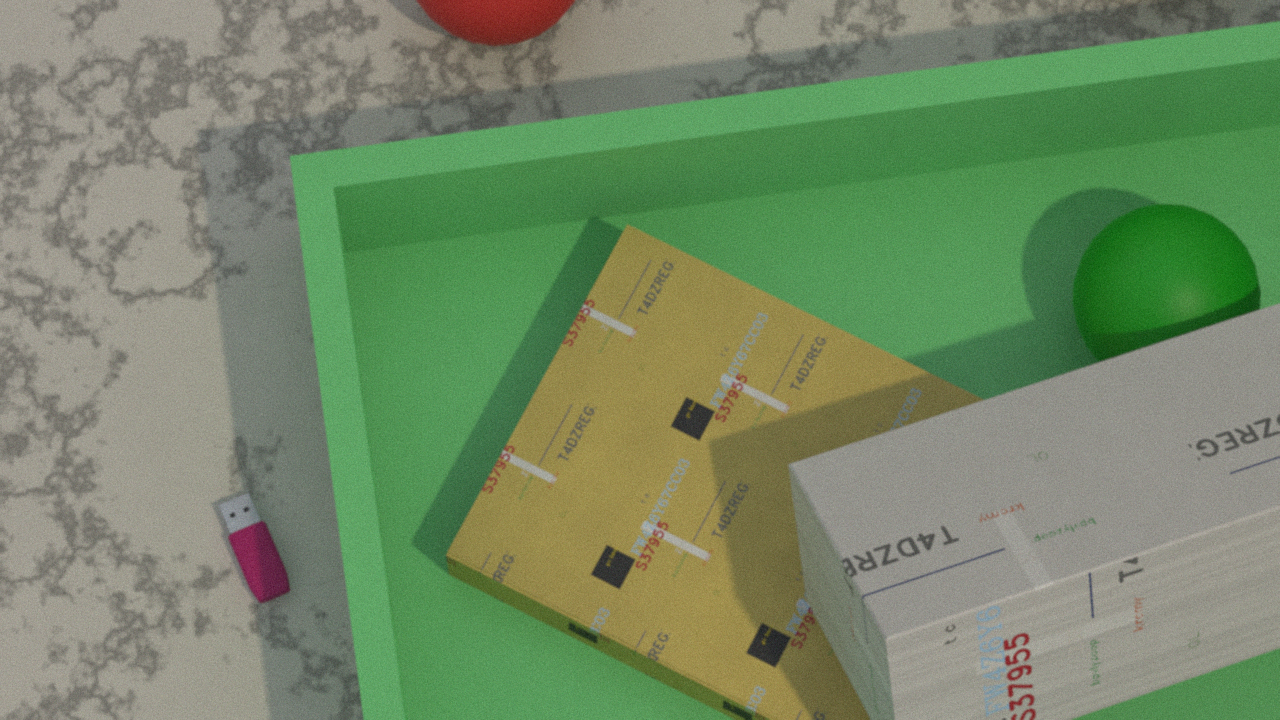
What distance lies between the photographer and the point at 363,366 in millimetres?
1624

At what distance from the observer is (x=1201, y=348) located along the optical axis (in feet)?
5.058

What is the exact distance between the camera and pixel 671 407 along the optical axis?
159.1 cm

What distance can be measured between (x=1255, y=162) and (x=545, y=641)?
31.7cm

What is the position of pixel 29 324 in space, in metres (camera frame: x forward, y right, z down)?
(1.632, -0.222, -0.013)

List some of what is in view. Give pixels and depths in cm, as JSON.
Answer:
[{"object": "ball", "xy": [1160, 279], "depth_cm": 156.7}]

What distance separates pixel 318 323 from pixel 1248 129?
1.174ft

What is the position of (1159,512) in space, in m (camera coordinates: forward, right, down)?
(1.486, 0.172, 0.051)

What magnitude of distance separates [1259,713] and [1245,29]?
242 millimetres

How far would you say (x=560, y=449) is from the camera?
1.586 metres

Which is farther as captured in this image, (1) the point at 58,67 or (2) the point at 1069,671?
(1) the point at 58,67

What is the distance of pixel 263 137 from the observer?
5.426ft

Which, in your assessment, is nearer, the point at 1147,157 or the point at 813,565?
the point at 813,565

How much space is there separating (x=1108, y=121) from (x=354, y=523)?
31.6 centimetres

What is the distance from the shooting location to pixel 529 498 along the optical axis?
158.1cm

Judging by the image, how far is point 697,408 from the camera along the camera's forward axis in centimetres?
159.1

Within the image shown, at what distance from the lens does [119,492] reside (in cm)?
161.3
